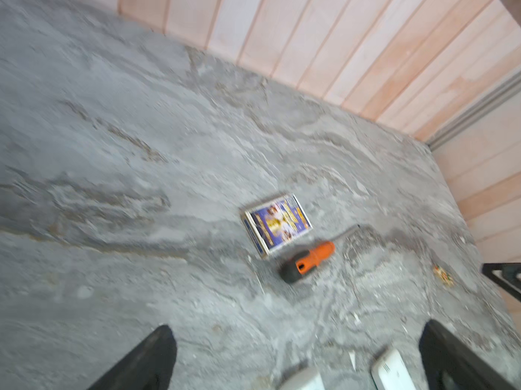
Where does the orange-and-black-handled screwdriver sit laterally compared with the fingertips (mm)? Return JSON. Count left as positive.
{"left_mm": -15}
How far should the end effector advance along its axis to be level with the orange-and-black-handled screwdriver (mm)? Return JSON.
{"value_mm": 190}
